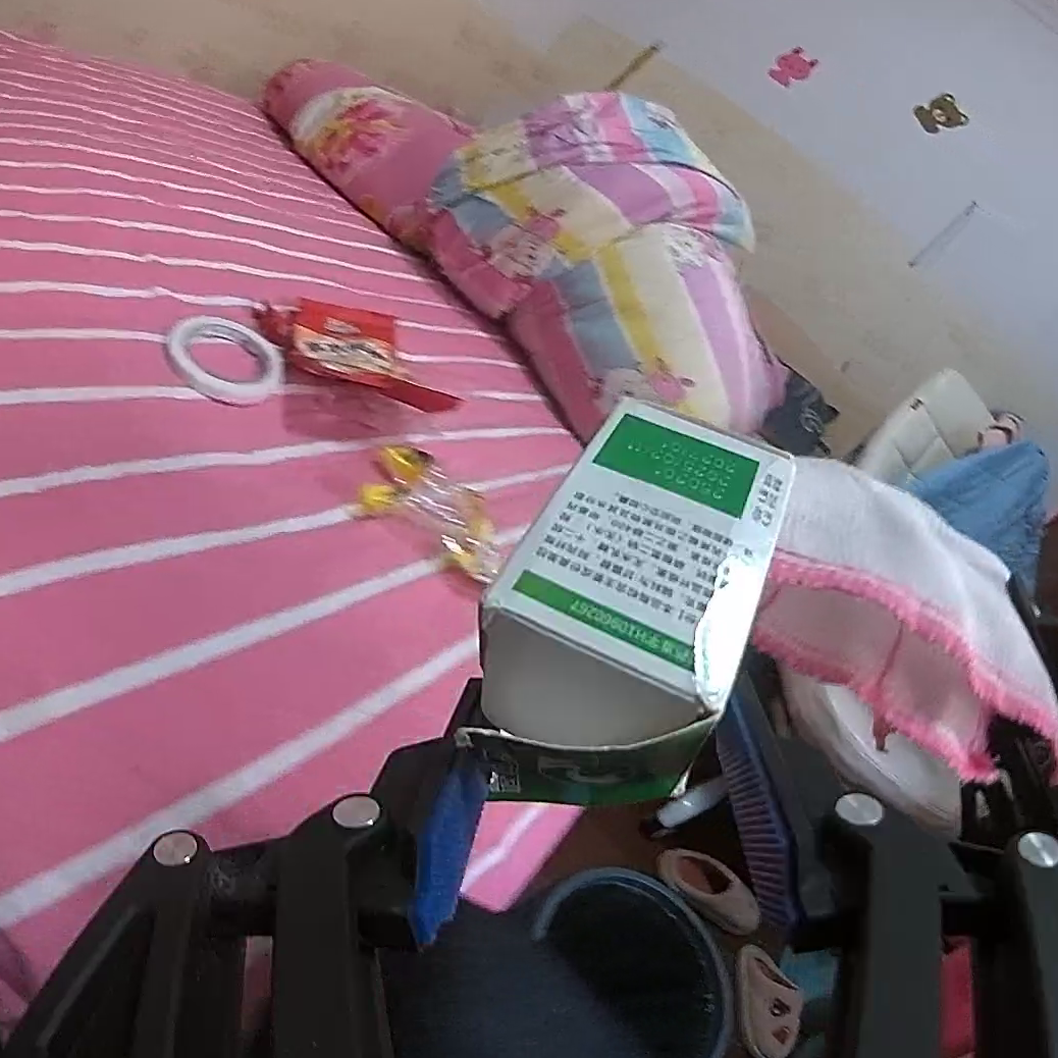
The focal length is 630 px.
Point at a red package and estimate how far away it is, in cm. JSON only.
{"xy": [337, 342], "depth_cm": 54.9}
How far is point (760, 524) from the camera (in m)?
0.11
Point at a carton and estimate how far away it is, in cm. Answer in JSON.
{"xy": [621, 610], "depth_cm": 9.6}
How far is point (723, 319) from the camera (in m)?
0.86
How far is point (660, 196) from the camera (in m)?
0.80
